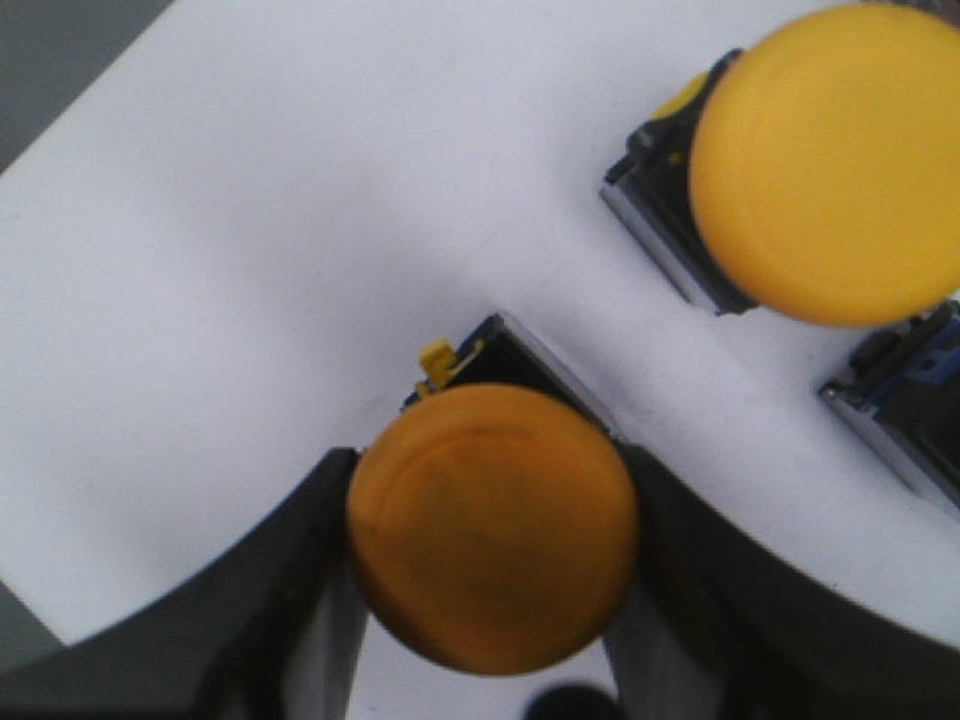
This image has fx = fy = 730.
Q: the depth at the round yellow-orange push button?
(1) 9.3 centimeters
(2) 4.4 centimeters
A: (1) 9.3 centimeters
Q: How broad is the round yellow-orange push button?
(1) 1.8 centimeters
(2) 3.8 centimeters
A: (2) 3.8 centimeters
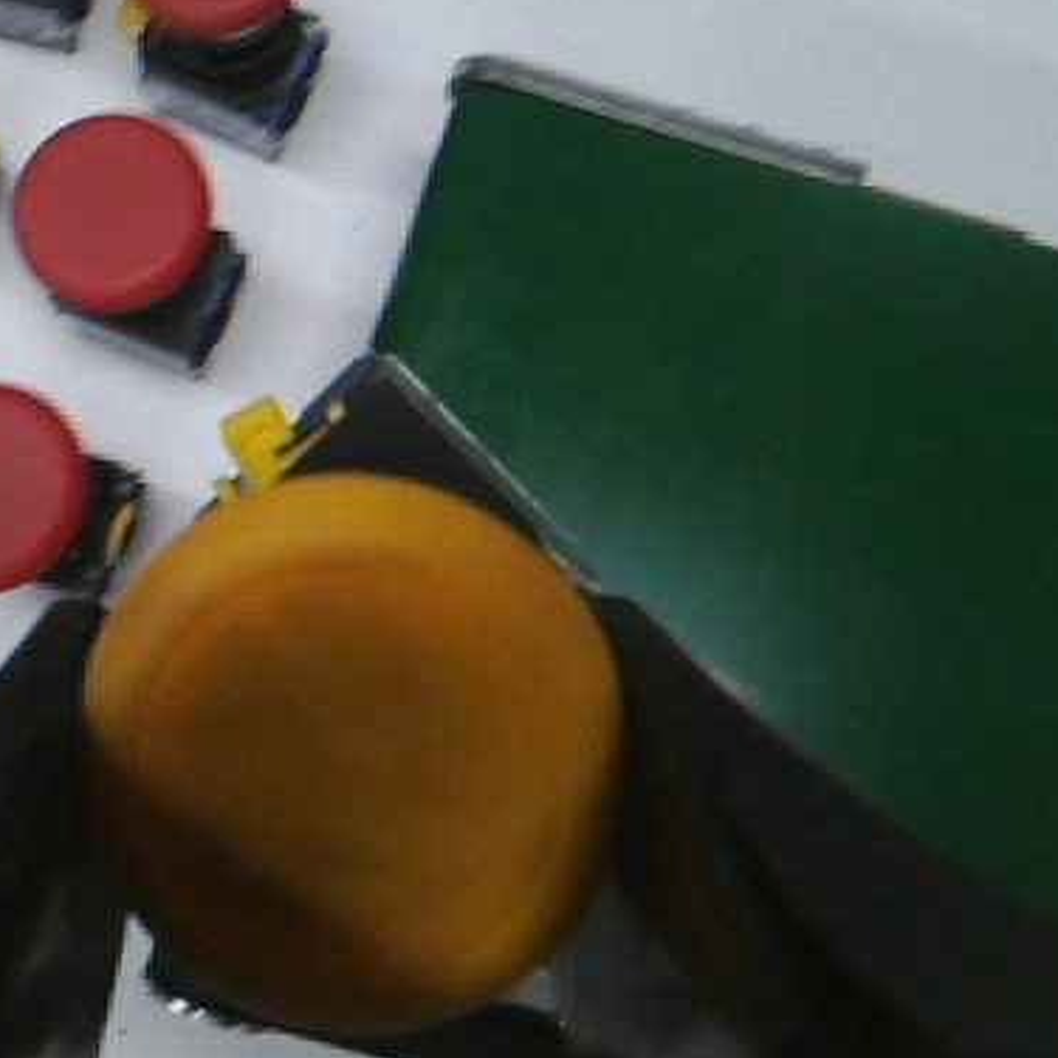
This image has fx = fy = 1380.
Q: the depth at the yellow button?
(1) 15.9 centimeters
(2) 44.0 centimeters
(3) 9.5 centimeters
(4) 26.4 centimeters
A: (3) 9.5 centimeters
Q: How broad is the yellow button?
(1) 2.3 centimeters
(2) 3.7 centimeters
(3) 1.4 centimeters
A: (2) 3.7 centimeters
